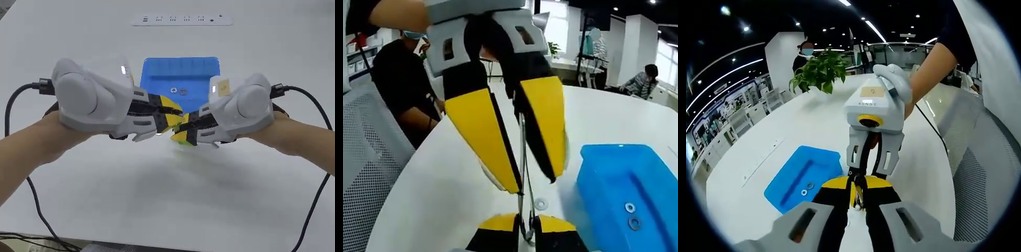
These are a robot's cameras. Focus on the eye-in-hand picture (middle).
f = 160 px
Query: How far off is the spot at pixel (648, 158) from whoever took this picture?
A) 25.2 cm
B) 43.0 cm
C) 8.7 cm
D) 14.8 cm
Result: D
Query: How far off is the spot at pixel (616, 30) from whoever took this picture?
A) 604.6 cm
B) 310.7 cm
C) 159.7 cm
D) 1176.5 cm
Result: B
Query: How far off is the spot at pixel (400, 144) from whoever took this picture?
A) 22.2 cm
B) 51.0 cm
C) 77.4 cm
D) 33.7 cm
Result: A
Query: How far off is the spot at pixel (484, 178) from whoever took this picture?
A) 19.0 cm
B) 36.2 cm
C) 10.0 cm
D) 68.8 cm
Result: A
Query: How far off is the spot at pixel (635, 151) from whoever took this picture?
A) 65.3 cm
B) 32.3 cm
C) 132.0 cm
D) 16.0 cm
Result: D
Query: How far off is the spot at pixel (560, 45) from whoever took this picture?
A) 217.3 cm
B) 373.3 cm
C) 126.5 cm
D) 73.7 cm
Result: B
